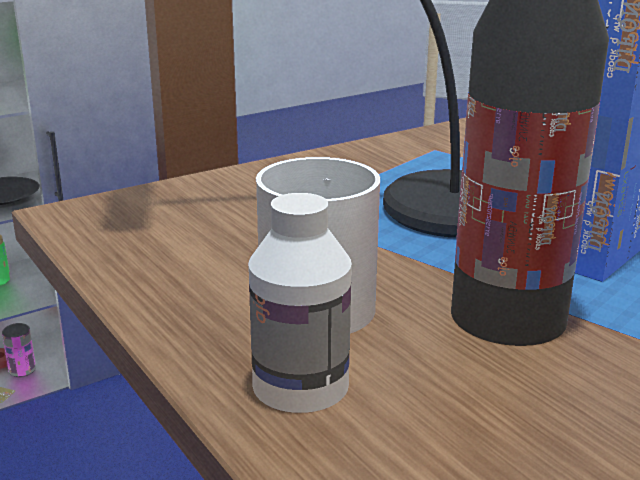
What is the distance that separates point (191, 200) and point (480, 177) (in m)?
0.323

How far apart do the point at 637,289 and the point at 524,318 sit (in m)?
0.126

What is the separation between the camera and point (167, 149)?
284.8 cm

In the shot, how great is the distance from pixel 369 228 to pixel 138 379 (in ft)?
0.556

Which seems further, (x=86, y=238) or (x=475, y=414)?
(x=86, y=238)

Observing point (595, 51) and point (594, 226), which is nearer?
point (595, 51)

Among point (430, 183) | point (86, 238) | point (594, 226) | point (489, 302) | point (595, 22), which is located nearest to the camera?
point (595, 22)

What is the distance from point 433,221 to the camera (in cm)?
67.1

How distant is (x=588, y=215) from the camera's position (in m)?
0.598

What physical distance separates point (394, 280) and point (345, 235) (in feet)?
0.363

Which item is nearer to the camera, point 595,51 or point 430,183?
point 595,51

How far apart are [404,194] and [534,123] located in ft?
0.817

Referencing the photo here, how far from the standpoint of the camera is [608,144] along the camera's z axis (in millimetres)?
571

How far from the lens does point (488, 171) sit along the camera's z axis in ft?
1.618

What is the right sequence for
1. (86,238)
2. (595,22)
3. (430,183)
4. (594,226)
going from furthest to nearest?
(430,183) → (86,238) → (594,226) → (595,22)

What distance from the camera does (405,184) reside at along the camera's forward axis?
2.406 ft

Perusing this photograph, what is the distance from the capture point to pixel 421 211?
67.9cm

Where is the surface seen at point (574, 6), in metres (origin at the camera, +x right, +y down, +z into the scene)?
(0.136, -0.125, 0.452)

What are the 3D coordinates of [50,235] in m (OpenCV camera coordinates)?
(-0.216, -0.004, 0.678)

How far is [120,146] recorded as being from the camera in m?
1.916

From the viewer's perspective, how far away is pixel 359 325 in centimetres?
54.5

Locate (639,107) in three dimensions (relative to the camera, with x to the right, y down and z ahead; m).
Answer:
(0.214, -0.089, 0.565)

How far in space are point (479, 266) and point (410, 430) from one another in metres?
0.120
